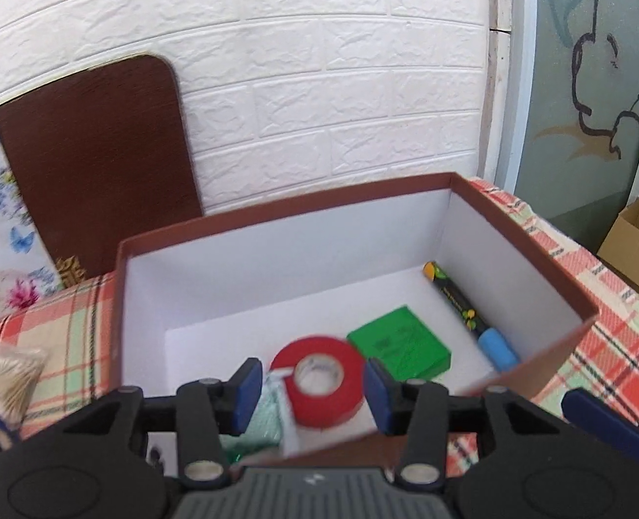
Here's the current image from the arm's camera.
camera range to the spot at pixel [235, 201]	46.2 cm
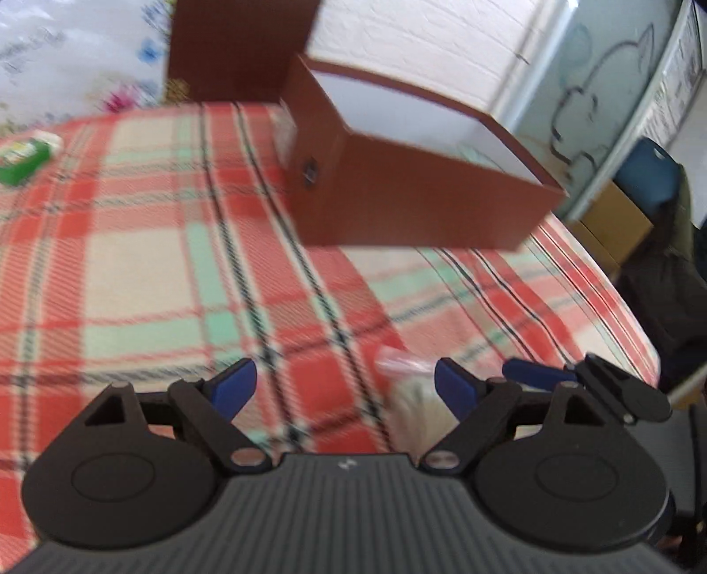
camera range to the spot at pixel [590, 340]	29.5 cm
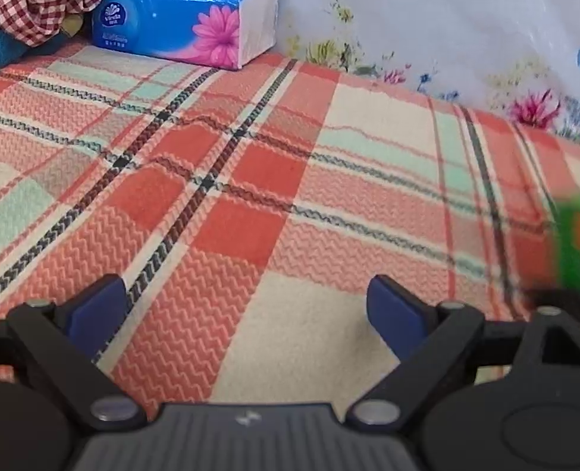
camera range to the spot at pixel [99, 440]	5.5 cm
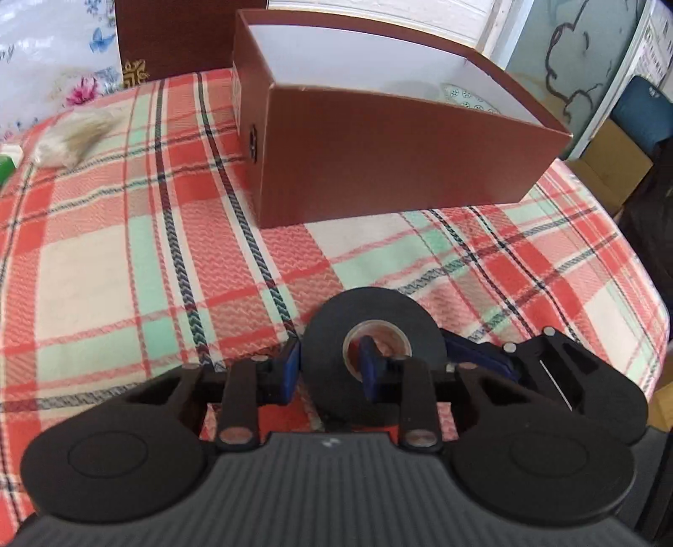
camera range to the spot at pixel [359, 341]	13.7 cm
